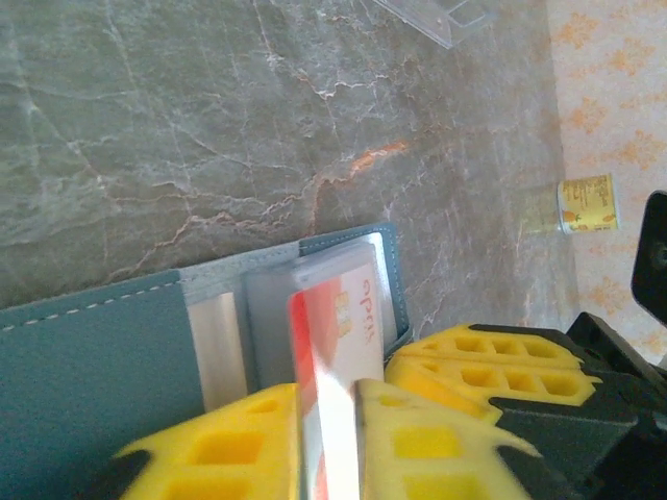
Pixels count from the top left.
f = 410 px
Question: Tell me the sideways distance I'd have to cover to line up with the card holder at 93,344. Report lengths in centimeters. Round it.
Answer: Left by 4 cm.

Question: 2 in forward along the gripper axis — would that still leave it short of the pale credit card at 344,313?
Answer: No.

